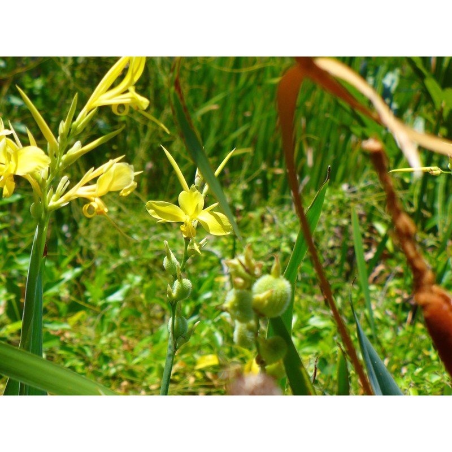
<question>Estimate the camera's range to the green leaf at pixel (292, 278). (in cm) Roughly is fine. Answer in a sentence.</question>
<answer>The estimated depth of the green leaf at pixel (292, 278) from the camera is 60 cm.</answer>
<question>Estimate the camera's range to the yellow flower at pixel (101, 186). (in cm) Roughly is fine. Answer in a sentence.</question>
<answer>The estimated depth of the yellow flower at pixel (101, 186) from the camera is 65 cm.</answer>
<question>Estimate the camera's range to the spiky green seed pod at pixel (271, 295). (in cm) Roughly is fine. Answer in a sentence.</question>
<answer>The estimated depth of the spiky green seed pod at pixel (271, 295) from the camera is 44 cm.</answer>
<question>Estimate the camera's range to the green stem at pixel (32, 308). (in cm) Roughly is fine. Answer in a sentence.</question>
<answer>The estimated depth of the green stem at pixel (32, 308) from the camera is 63 cm.</answer>
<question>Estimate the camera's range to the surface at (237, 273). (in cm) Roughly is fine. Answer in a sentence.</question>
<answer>The estimated depth of the surface at (237, 273) from the camera is 44 cm.</answer>
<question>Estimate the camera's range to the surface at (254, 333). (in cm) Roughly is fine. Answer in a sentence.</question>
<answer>The estimated depth of the surface at (254, 333) from the camera is 45 cm.</answer>
